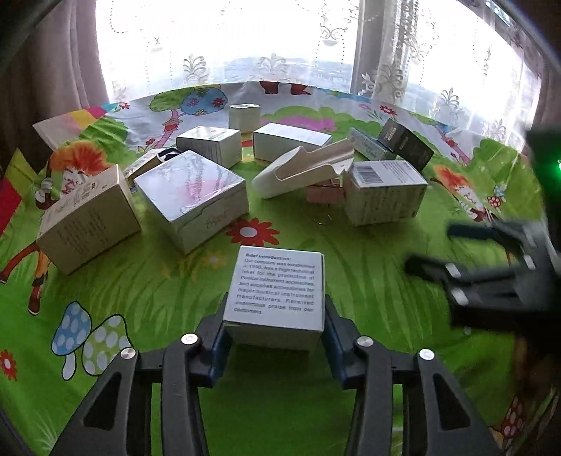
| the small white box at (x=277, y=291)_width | 41 millimeters |
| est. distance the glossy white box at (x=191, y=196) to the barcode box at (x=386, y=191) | 145 millimeters |
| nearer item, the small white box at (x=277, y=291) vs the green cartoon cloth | The small white box |
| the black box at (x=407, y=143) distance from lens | 220 millimeters |
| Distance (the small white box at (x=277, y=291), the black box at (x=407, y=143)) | 257 millimeters |
